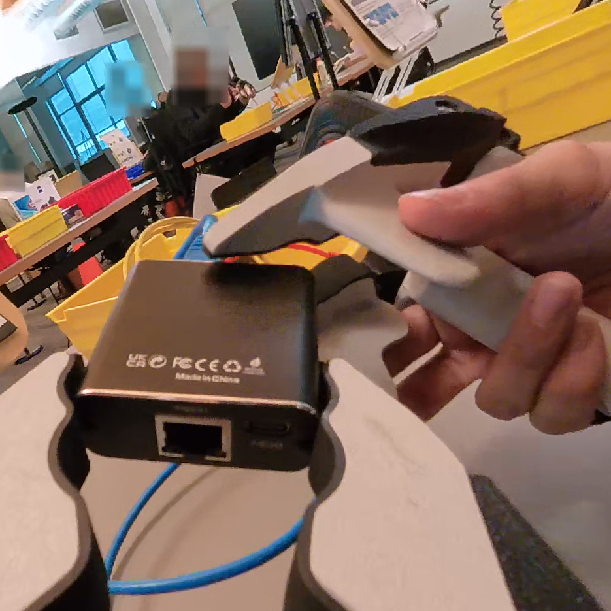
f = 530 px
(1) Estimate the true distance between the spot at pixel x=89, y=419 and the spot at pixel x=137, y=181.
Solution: 508 cm
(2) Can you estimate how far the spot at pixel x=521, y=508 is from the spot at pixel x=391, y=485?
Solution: 19 cm
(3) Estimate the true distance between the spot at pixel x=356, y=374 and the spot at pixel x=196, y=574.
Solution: 18 cm
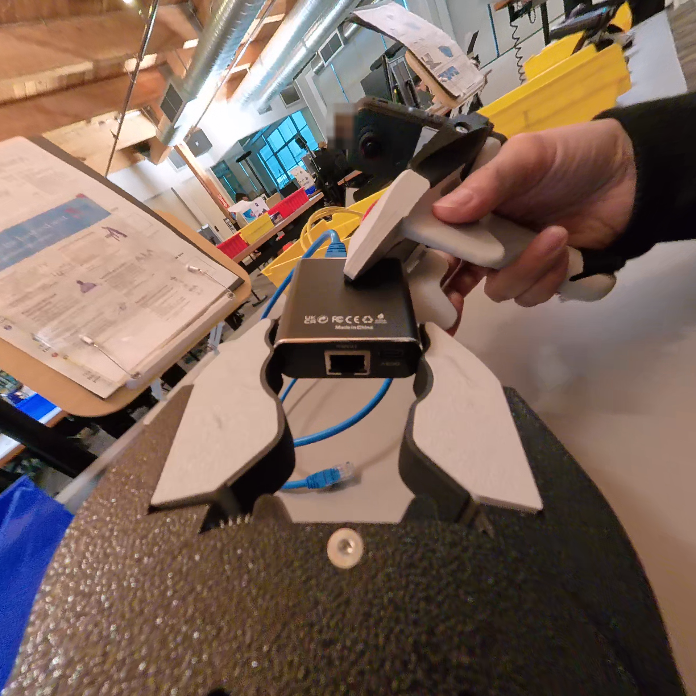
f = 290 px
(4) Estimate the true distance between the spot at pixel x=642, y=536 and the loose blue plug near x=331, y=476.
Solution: 17 cm
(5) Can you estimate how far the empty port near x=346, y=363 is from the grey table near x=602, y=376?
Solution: 18 cm
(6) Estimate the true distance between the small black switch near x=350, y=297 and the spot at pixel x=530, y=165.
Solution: 11 cm
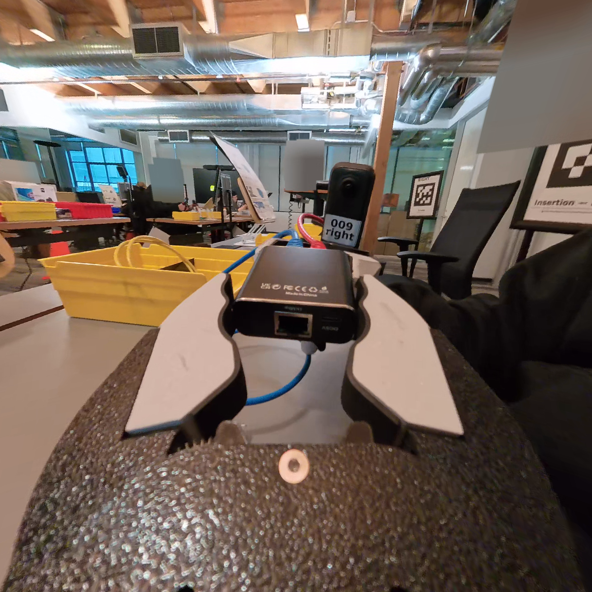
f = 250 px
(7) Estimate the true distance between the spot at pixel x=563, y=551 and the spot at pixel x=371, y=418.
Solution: 4 cm
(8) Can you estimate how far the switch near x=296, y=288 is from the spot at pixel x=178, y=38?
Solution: 435 cm
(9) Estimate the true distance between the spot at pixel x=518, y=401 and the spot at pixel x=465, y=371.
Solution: 22 cm
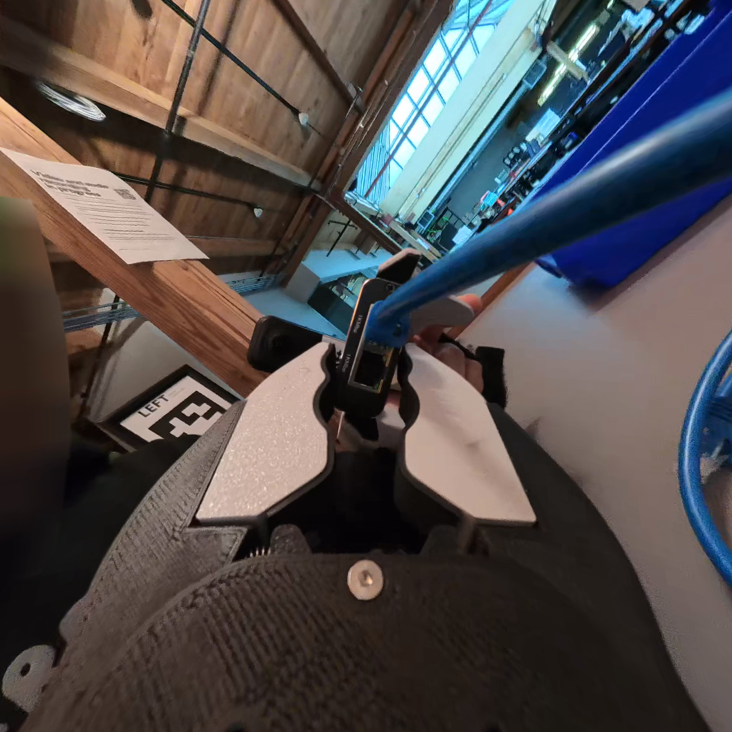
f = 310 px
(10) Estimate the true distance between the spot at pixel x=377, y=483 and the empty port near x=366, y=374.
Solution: 23 cm
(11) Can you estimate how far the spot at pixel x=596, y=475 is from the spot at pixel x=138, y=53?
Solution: 350 cm
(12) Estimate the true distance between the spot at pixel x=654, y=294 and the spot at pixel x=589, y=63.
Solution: 619 cm
